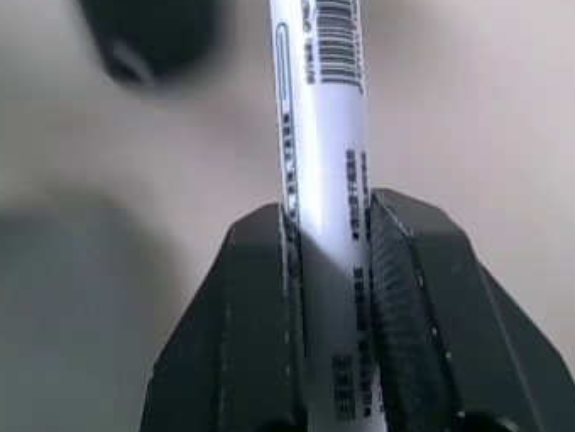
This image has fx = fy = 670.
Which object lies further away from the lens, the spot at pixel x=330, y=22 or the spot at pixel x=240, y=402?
the spot at pixel x=330, y=22
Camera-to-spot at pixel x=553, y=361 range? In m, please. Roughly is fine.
0.07 meters
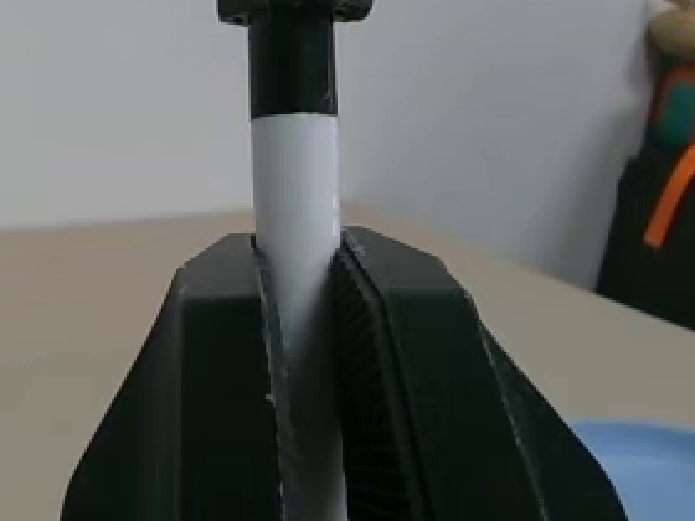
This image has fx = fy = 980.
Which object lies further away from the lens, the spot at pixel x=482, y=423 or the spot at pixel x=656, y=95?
the spot at pixel x=656, y=95
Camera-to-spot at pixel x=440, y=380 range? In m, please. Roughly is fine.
0.07 meters
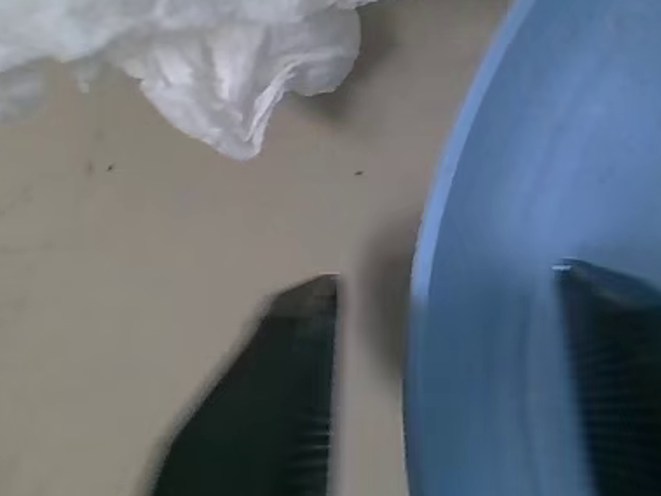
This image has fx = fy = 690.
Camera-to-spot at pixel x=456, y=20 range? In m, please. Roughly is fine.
0.11 meters
